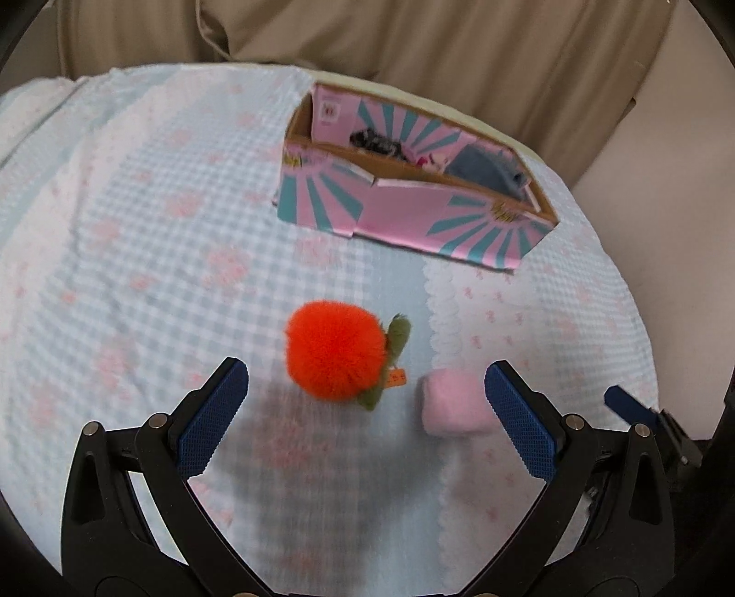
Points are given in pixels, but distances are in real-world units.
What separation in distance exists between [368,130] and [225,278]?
0.274m

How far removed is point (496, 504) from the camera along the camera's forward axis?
0.186 m

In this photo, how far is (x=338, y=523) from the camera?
0.155 m

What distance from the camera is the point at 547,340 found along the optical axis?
313mm

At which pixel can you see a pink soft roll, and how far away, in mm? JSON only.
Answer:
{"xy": [453, 403], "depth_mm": 190}

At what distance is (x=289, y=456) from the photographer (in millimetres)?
177

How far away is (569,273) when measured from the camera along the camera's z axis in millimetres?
414

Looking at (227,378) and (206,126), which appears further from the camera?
(206,126)

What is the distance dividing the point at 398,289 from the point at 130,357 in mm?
268

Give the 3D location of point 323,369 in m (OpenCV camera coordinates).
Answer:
(-0.030, 0.057, 0.184)

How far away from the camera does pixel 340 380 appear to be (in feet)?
0.599

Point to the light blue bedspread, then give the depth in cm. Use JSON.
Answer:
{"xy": [138, 230], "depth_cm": 23.4}

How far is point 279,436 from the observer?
18.4cm

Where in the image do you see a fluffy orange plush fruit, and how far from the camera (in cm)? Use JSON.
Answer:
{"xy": [334, 350], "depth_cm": 18.7}

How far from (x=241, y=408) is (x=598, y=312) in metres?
0.551

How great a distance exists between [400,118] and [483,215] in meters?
0.191

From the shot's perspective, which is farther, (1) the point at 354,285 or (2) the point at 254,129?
(2) the point at 254,129

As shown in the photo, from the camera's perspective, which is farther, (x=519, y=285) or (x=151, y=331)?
(x=519, y=285)

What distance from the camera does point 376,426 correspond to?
8.26 inches

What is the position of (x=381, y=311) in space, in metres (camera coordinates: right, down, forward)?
(0.012, 0.025, 0.271)
